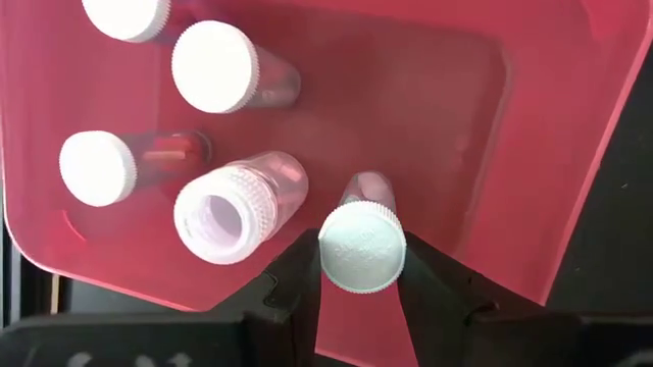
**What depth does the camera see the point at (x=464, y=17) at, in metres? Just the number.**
0.141

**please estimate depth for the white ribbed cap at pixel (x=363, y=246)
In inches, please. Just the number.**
3.9

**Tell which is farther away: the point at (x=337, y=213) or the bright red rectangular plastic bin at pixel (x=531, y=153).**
bright red rectangular plastic bin at pixel (x=531, y=153)

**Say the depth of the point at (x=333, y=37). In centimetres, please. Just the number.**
15.2

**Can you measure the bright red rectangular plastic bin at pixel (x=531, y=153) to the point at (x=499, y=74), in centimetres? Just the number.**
3.9

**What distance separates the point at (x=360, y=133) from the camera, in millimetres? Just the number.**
162

